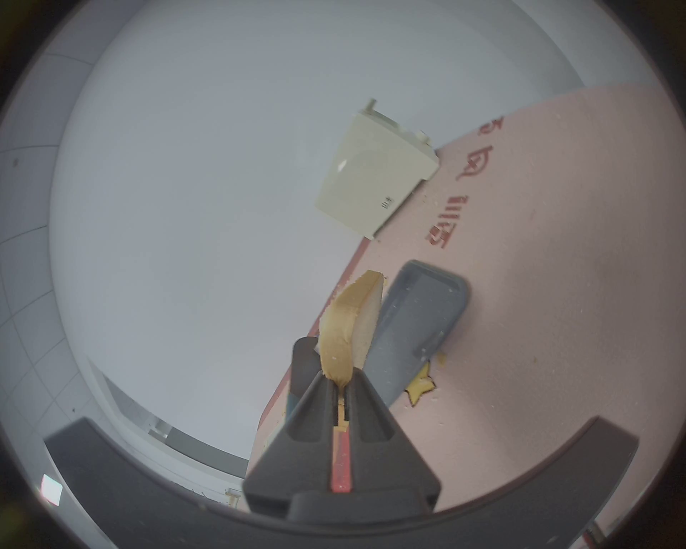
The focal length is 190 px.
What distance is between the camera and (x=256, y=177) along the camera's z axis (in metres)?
0.458

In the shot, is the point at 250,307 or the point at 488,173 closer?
the point at 488,173

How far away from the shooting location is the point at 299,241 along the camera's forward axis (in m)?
0.522

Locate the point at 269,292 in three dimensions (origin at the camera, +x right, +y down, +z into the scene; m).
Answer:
(-0.231, 0.057, 0.564)

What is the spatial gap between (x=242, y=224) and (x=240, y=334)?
38.6 cm

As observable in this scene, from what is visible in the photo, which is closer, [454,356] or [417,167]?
[454,356]

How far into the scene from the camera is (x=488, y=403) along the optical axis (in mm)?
73

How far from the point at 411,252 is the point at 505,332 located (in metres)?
0.166

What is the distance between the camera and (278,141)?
0.431 metres

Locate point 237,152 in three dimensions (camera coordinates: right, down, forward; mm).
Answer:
(-301, -349, 429)

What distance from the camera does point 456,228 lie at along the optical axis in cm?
16.9

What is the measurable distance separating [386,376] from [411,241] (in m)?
0.178

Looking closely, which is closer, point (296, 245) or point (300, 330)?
point (296, 245)

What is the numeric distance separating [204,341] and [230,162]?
0.653 m

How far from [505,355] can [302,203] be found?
0.519m

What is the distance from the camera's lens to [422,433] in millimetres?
97

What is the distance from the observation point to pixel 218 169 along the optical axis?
0.438m

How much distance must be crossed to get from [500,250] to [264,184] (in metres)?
0.541

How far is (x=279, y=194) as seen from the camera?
47.9 centimetres

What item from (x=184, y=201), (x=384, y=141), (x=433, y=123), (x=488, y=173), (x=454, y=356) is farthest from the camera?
(x=184, y=201)

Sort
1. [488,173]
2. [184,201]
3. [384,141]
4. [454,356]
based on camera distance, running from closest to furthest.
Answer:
[454,356] → [488,173] → [384,141] → [184,201]

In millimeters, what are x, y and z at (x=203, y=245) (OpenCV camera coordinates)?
(-442, -91, 502)

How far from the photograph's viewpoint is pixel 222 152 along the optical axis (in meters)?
0.423
